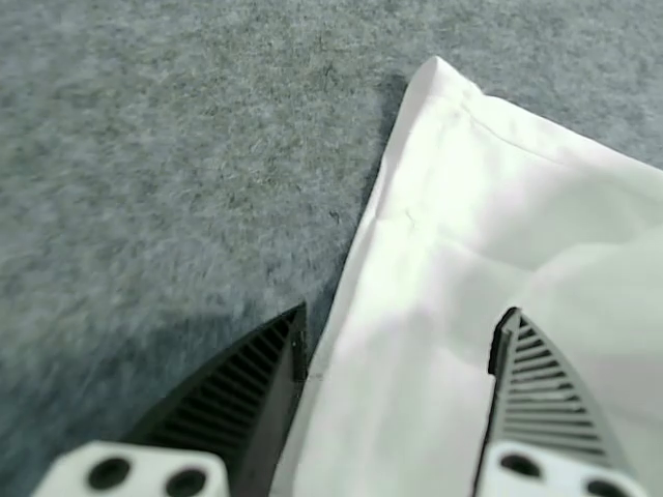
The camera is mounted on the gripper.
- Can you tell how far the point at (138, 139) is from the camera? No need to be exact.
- about 6 inches
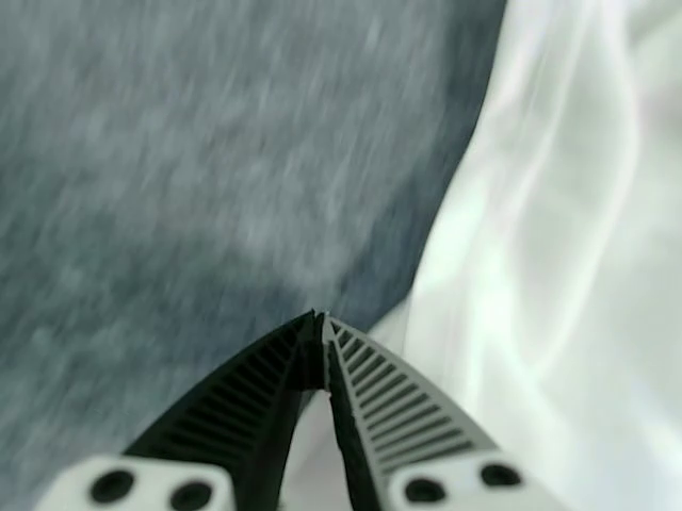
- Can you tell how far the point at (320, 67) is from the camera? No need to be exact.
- about 5 inches
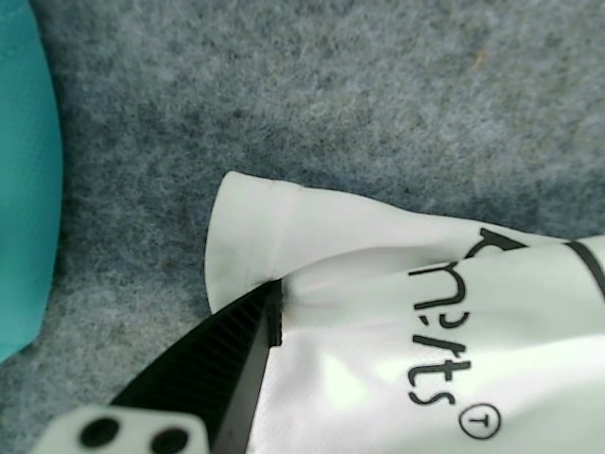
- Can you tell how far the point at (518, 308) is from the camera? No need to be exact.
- about 4 inches
